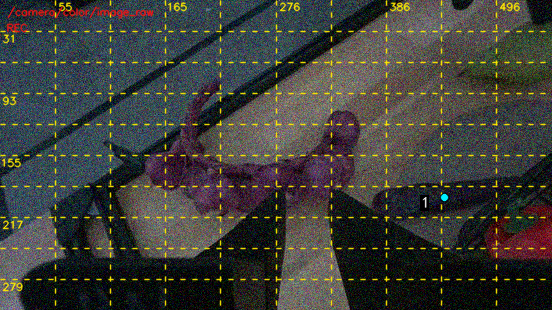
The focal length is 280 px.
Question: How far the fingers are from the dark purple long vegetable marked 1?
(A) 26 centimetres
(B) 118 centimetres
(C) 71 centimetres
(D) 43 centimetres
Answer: (A)

